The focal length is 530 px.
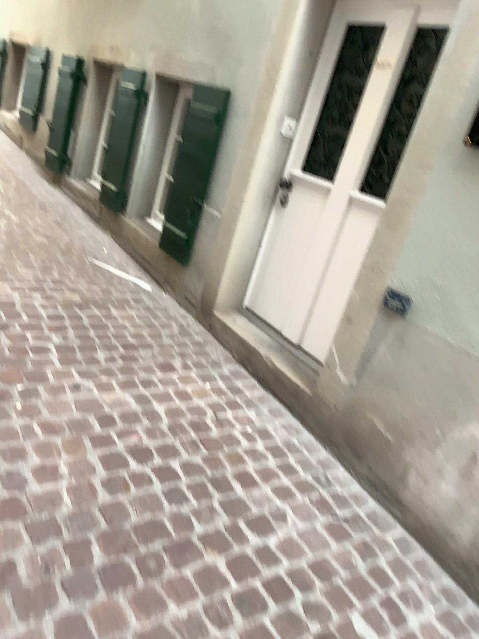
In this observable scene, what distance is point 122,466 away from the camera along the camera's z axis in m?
1.84

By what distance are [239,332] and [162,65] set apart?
2.04 m

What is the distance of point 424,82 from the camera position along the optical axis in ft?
6.91

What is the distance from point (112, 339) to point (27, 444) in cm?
91

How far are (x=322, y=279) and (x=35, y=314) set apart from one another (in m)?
1.43

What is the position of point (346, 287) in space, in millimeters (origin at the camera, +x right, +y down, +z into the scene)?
(515, -122, 2543)

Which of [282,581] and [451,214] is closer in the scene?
[282,581]

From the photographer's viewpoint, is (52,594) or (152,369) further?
(152,369)

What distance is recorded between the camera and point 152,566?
4.99 feet

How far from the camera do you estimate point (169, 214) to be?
3363mm

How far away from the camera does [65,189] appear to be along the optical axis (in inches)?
180

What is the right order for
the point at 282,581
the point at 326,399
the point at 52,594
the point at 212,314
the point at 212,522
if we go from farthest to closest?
1. the point at 212,314
2. the point at 326,399
3. the point at 212,522
4. the point at 282,581
5. the point at 52,594

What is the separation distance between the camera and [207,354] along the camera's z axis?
283 centimetres

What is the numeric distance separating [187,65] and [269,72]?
91 cm

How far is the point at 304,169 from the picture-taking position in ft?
9.30

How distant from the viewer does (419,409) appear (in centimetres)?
199

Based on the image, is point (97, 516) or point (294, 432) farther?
point (294, 432)

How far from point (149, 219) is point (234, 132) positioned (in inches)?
50.9

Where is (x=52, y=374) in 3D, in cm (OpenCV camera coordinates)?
(-77, 26, 221)

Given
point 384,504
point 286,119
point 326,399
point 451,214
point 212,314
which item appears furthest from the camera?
point 212,314

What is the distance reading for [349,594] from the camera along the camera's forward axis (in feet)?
5.36

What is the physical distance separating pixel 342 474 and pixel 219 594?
33.7 inches

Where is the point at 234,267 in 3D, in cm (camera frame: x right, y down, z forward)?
(-2, -26, 304)
